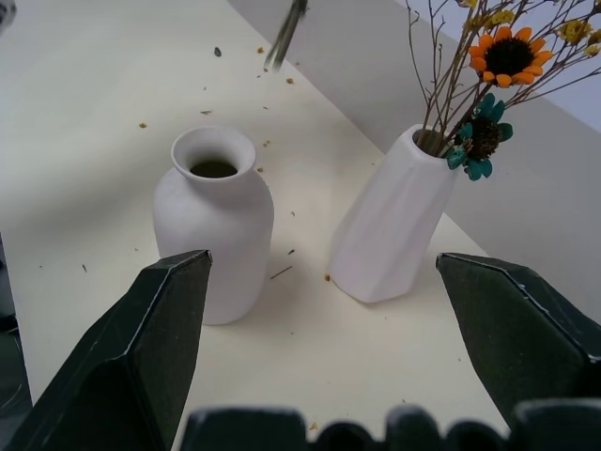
1. How far away does the surface at column 142, row 396 sit from the point where this was shot?
A: 6.1 cm B: 3.7 cm
A
2. Report the point-to-point distance between the surface at column 545, row 310 and the surface at column 142, row 396.
A: 4.7 cm B: 7.2 cm C: 11.1 cm
B
3. From this vantage point, how far off is the surface at column 535, row 38?
A: 11.6 cm B: 28.4 cm C: 44.4 cm D: 18.1 cm
D
4. what depth is the surface at column 39, row 273 at
A: 4.6 cm B: 29.0 cm C: 15.7 cm D: 8.5 cm
B
